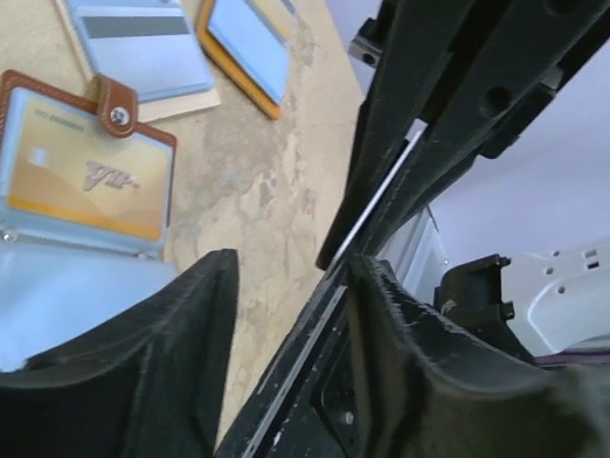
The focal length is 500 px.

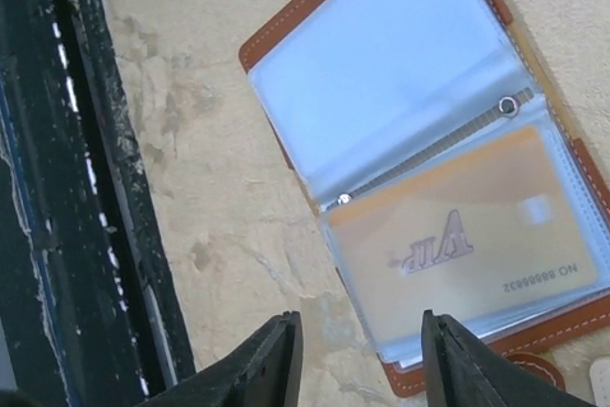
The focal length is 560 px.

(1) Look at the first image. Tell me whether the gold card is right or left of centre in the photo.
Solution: Left.
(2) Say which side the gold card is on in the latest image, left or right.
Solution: Right.
